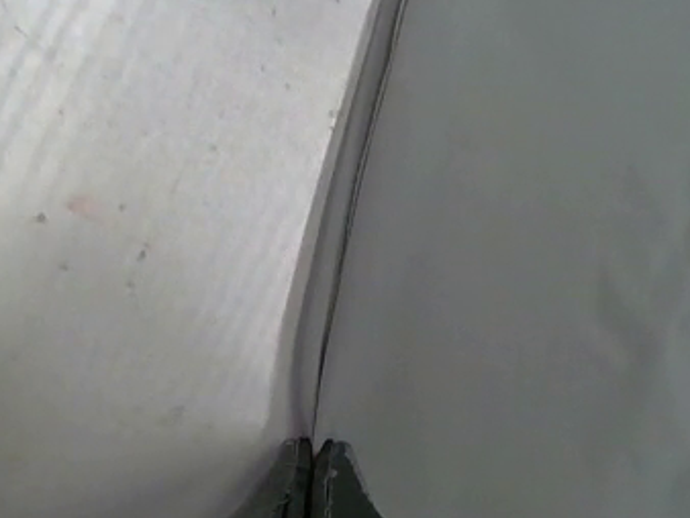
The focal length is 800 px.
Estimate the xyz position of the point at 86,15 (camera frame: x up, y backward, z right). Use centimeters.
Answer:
(4.1, -13.9, -4.4)

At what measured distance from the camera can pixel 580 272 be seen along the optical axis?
17.1cm

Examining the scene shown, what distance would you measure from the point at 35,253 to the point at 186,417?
3.9 cm

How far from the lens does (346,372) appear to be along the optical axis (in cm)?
15.3

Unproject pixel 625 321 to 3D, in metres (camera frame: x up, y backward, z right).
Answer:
(-0.014, -0.174, 0.062)

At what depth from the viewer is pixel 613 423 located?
0.569 feet

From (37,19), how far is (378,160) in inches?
2.54

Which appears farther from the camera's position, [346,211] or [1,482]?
[346,211]

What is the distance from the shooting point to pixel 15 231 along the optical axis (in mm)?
134

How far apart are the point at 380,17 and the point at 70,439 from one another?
0.320 ft

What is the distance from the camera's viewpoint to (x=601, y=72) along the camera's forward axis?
173 millimetres

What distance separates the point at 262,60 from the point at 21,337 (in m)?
0.065

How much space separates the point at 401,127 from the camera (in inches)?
6.21

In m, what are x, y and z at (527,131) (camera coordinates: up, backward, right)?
(0.026, -0.167, 0.038)

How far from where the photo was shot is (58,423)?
0.136m

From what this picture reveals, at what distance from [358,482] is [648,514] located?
94mm

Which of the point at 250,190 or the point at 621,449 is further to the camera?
the point at 621,449

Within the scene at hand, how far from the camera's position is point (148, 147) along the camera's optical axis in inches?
5.59

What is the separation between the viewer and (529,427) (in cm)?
16.7

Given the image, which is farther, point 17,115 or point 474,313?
point 474,313
